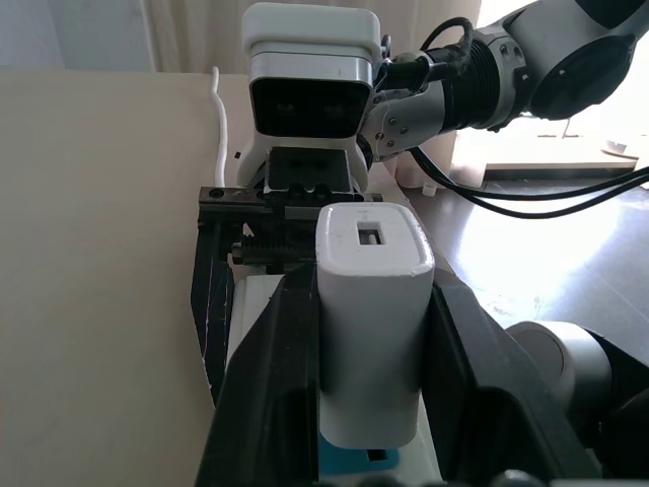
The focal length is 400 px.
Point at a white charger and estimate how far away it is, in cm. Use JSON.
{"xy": [369, 325], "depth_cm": 7.5}
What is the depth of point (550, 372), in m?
0.30
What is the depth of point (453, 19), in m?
0.26
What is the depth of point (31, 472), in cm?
13.2
